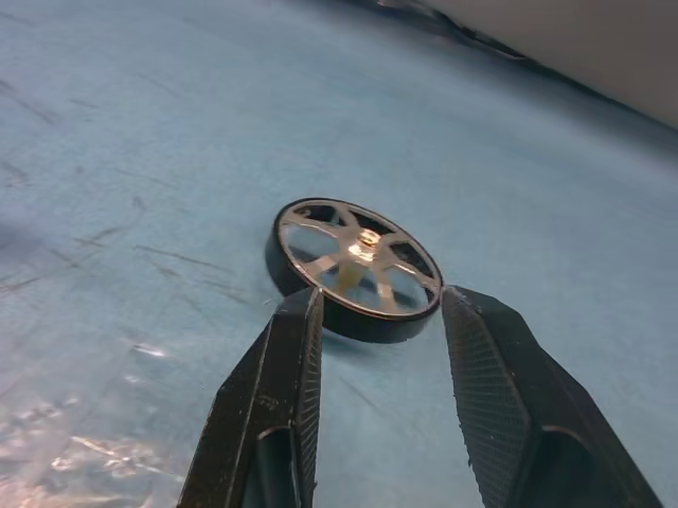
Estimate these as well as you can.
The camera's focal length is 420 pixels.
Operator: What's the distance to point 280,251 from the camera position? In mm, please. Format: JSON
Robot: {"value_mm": 169}
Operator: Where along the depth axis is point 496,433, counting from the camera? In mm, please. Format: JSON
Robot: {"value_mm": 70}
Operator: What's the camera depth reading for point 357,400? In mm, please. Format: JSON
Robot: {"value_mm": 177}
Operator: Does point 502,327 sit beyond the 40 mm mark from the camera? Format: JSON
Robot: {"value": true}
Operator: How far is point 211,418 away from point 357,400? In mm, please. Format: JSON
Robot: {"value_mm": 122}
